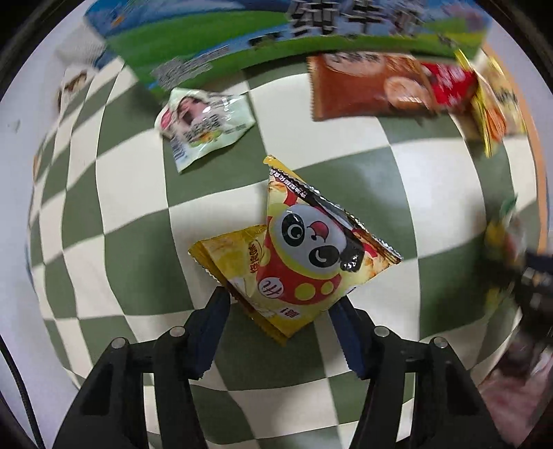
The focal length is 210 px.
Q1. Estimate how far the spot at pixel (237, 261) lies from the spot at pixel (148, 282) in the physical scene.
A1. Roughly 9.4 centimeters.

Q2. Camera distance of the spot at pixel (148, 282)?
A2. Roughly 14.7 centimeters.

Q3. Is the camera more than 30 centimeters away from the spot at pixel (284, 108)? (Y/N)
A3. N.

